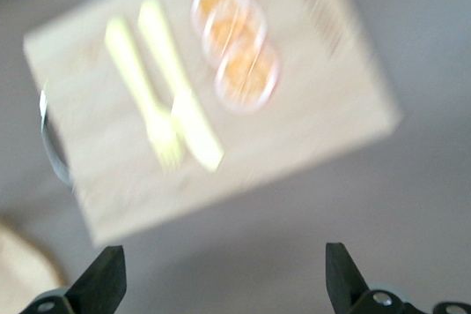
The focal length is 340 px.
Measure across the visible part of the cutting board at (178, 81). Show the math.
Physical size ≈ 33.4 cm
Opposite edges: (58, 131), (354, 9)
Size in pixels = √((354 - 58)² + (131 - 9)²) = 320 px
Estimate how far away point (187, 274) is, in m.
0.358
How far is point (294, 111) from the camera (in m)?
0.323
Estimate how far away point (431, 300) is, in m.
0.314
